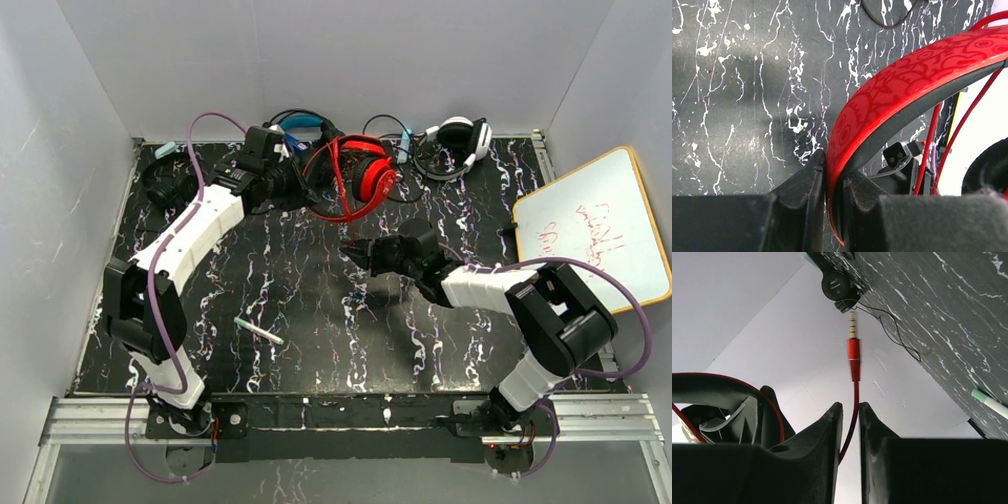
So how much further back is the point at (921, 436) than the point at (930, 311), then? Answer in a sentence.
Answer: My estimate is 0.438 m.
Which one is more in the foreground, the point at (710, 348) or the point at (681, 316)? Answer in a sentence.
Answer: Pretty sure it's the point at (681, 316).
the depth at the point at (722, 369)? Tell me briefly.
Answer: About 0.848 m from the camera.
Does the camera see the point at (839, 356) at a greater distance than the point at (949, 344)? Write 1 for yes and 0 for no.
Answer: 1
What's the 3D distance the point at (839, 356) to the point at (949, 344)? Answer in a sentence.
Answer: The distance is about 0.482 m.
